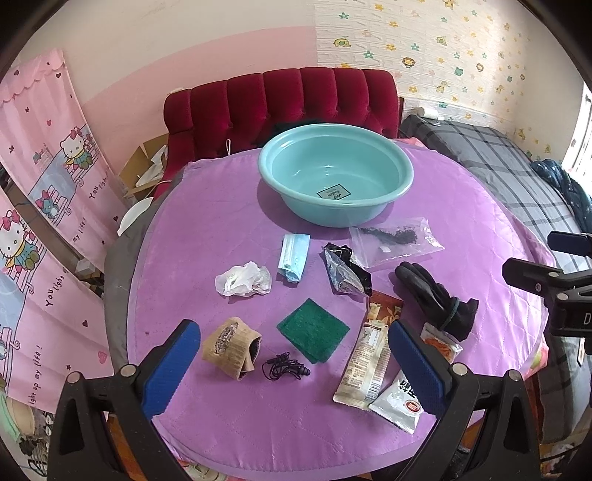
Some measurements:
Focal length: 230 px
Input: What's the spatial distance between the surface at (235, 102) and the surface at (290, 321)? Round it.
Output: Just about 106 centimeters.
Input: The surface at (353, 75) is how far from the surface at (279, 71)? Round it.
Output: Best guess: 38 centimeters.
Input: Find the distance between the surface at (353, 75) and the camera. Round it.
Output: It's roughly 87 centimeters from the lens.
